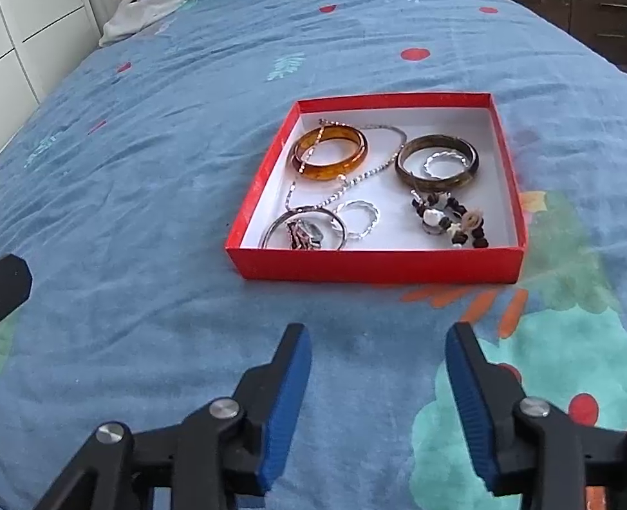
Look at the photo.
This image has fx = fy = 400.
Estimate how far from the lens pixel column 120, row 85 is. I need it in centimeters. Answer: Somewhere near 73.2 centimeters.
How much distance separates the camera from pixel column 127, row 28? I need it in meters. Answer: 1.218 meters or so.
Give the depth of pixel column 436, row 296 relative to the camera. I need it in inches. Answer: It's roughly 9.6 inches from the lens.
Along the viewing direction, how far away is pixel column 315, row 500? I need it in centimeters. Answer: The depth is 19.0 centimeters.
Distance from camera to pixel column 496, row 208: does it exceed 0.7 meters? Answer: Nope
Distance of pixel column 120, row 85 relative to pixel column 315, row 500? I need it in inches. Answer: They're about 33.3 inches apart.
